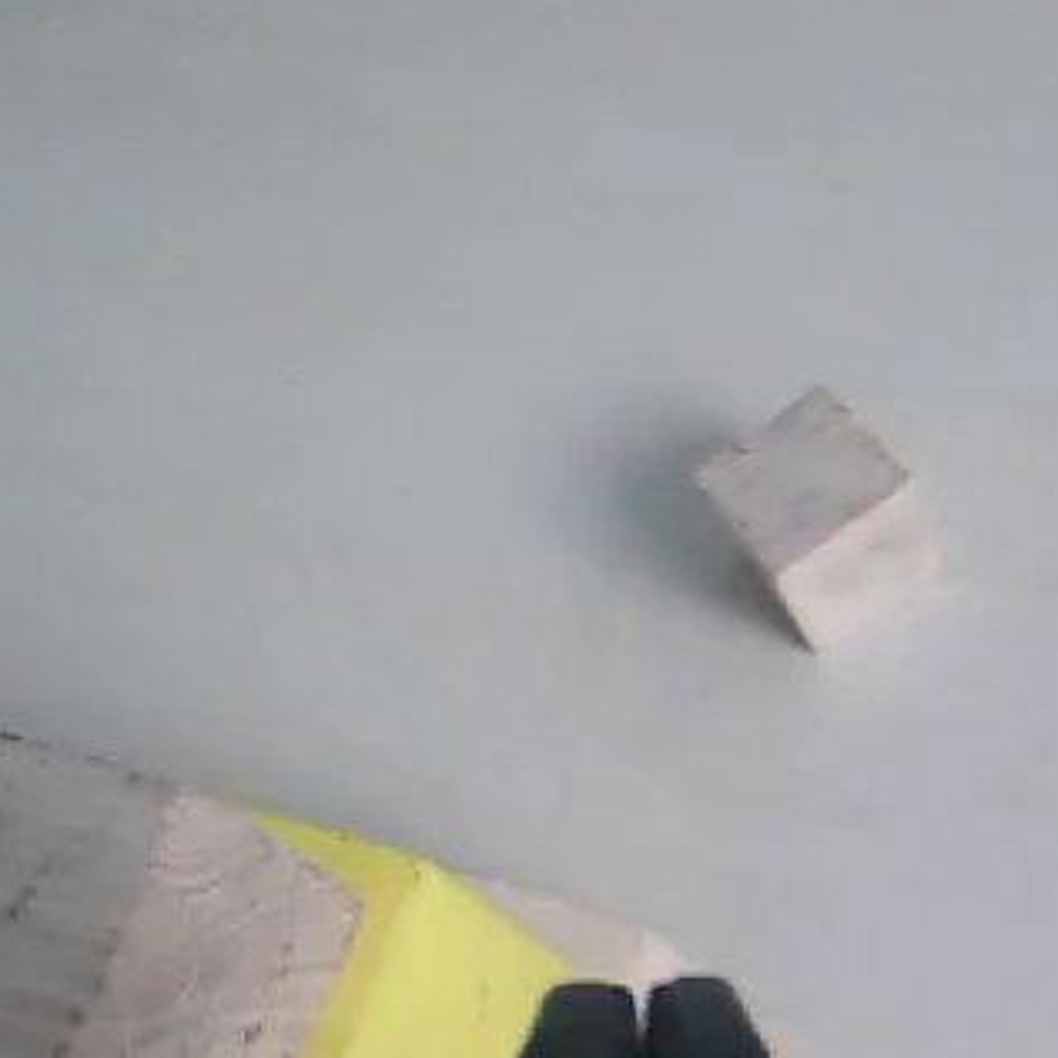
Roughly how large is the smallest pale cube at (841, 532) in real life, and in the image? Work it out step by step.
True size ≈ 5.4 cm
Edges: (767, 424), (891, 606)
Size in the image = √((891 − 767)² + (606 − 424)²) = 220 px
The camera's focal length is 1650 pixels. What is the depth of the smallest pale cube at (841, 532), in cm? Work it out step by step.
Distance = focal length × true size / size in the image = 1650 × 5.4 / 220 = 40.5 cm
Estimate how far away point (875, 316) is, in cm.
44.5
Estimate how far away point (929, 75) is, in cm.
47.7
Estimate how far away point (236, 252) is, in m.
0.560
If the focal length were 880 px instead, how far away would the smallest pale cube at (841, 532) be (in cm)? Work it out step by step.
Distance = focal length × true size / size in the image = 880 × 5.4 / 220 = 21.6 cm
